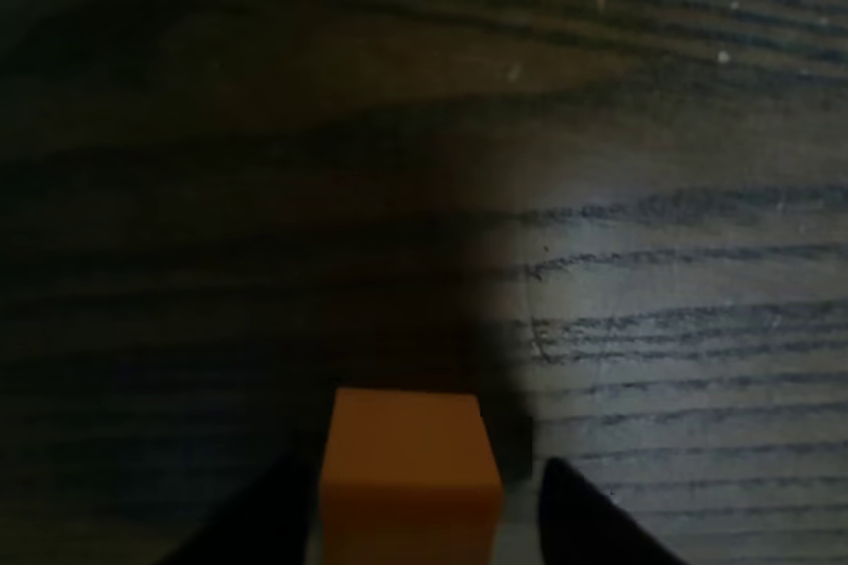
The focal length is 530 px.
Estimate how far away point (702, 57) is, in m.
0.08
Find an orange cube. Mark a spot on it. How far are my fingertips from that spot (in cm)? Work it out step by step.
Where the fingertips would meet: at (417, 489), depth ~ 9.6 cm
Orange cube: at (412, 490), depth ~ 7.3 cm
Ahead = object depth - fingertip depth = 7.3 - 9.6 = -2.3 cm
Right of the fingertips ~ -0.1 cm
Down from the fingertips ~ -0.9 cm
Distance = sqrt(ahead**2 + right**2 + down**2) = sqrt((-2.3)**2 + (-0.1)**2 + (-0.9)**2) = 2.5 cm
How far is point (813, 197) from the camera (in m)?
0.09
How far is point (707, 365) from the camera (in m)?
0.10
